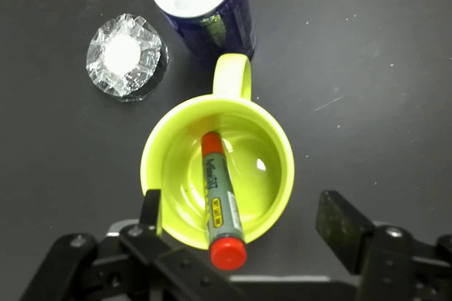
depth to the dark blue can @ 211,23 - 194 millimetres
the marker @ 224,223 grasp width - 16 millimetres
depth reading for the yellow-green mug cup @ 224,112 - 207 millimetres
